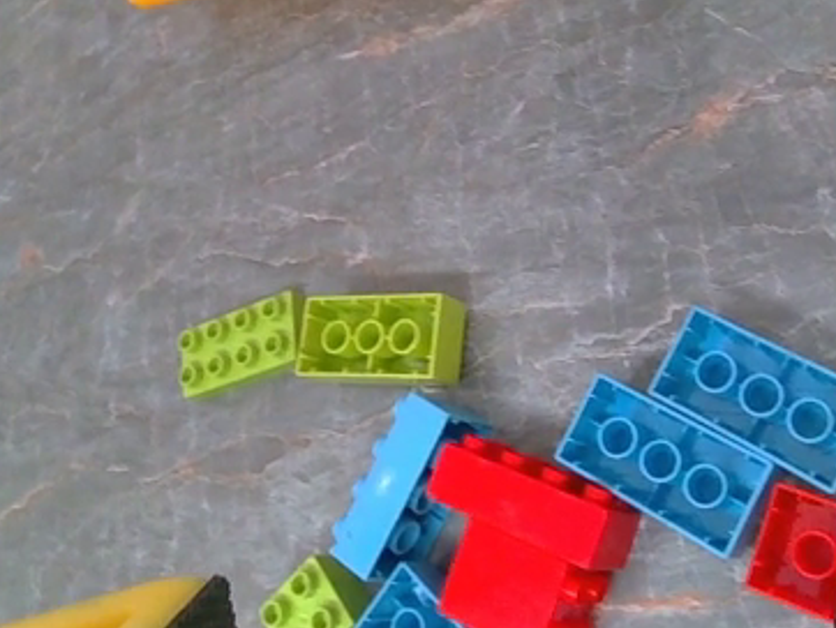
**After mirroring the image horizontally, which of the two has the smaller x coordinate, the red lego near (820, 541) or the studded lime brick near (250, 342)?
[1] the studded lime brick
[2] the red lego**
2

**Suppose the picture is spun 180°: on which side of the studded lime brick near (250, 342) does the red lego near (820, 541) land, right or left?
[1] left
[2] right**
1

